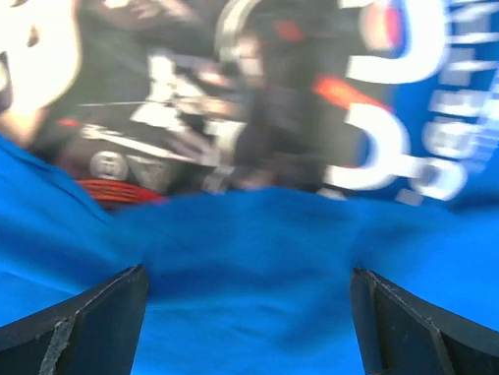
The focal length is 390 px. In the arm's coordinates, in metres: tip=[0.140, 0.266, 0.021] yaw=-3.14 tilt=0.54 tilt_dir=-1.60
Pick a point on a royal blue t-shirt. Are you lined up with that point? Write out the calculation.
Royal blue t-shirt: at (457, 216)
Where the gripper would land: (249, 279)
Offset right in the image ~ 0.081 m
Offset up in the image ~ 0.025 m
Image right, in the arm's axes = (cos(yaw), sin(yaw)) = (cos(-3.14), sin(-3.14)) = (-1.000, -0.002)
Image up, in the arm's axes = (-sin(yaw), cos(yaw)) = (0.002, -1.000)
Move = offset right * image right + offset up * image up = 0.081 * (-1.000, -0.002) + 0.025 * (0.002, -1.000) = (-0.081, -0.025) m
Goal = tip + move = (0.140, 0.266) + (-0.081, -0.025) = (0.059, 0.241) m
Length of the move = sqrt((-0.081)**2 + (-0.025)**2) = 0.085 m
Lined up (within 0.02 m)? 0.085 >= 0.02, so no
